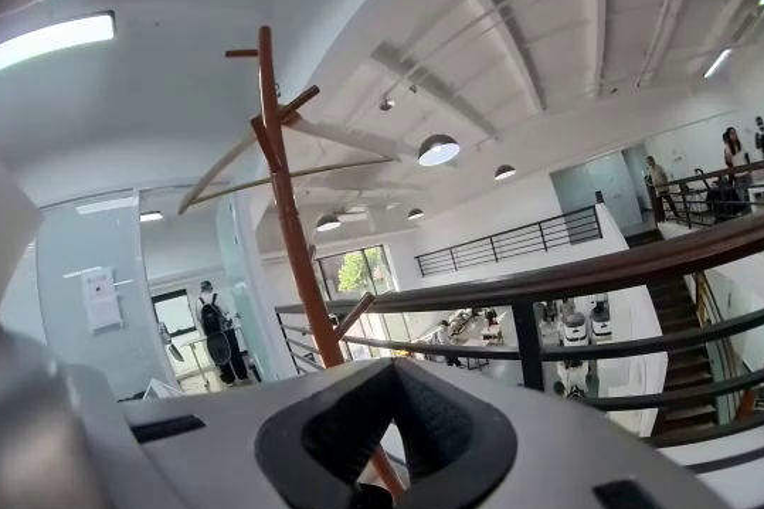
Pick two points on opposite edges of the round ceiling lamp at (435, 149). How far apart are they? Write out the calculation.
Actual span ≈ 46.4 cm
Endpoints: (418, 159), (455, 140)
Span in the image = √((455 - 418)² + (159 - 140)²) = 42 px
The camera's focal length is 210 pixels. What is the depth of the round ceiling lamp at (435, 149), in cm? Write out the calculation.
Depth = focal length × actual span / span in the image = 210 × 46.4 / 42 = 232.0 cm
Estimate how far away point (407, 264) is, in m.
7.167
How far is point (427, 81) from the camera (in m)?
2.827
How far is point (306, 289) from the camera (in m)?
0.310
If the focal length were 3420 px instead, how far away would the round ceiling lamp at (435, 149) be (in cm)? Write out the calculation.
Depth = focal length × actual span / span in the image = 3420 × 46.4 / 42 = 3778.3 cm
